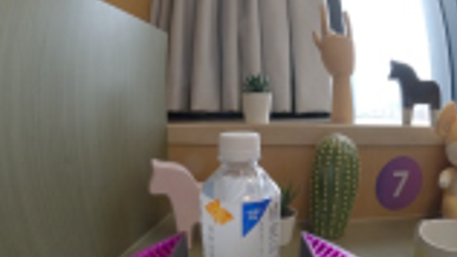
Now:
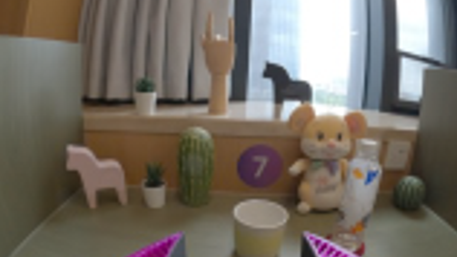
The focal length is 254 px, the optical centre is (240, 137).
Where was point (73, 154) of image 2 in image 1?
[161, 171]
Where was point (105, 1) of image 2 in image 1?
[182, 1]
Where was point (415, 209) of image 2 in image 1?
out of view
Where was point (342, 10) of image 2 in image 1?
[423, 17]
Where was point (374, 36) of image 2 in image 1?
[455, 42]
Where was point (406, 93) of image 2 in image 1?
out of view
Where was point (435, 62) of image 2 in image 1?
out of view
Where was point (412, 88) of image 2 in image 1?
out of view
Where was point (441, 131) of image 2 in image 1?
out of view
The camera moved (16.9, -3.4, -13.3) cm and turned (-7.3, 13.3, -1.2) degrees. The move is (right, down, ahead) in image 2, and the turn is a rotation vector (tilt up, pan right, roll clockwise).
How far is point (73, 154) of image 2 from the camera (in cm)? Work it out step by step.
In image 1: (161, 171)
Lens distortion: too large to triangulate
Depth by eye ≈ 47.4 cm
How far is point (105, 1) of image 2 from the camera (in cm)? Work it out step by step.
In image 1: (182, 1)
Lens distortion: too large to triangulate
Depth by eye ≈ 75.2 cm
